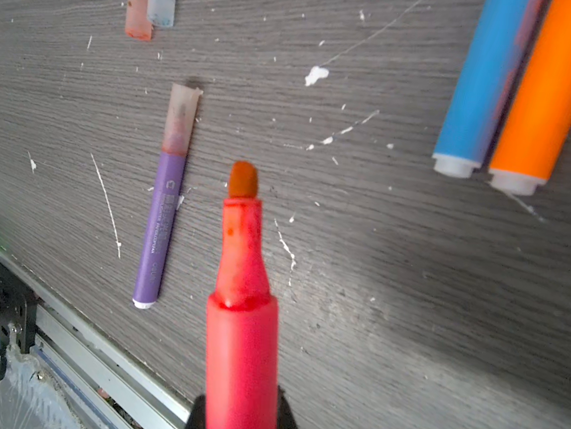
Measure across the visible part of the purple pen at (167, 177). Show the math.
Actual size ~ 13.0 cm
Opposite edges: (139, 308), (188, 87)
Size in the image = sqrt((188 - 139)**2 + (308 - 87)**2) = 226 px
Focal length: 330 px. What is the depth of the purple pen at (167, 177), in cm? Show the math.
Depth = focal length * actual size / size in the image = 330 * 13.0 / 226 = 19.0 cm
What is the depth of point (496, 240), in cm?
11.9
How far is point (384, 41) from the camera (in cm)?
13.5
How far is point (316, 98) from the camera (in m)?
0.153
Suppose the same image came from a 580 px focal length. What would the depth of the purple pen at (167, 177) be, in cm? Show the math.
Depth = focal length * actual size / size in the image = 580 * 13.0 / 226 = 33.4 cm
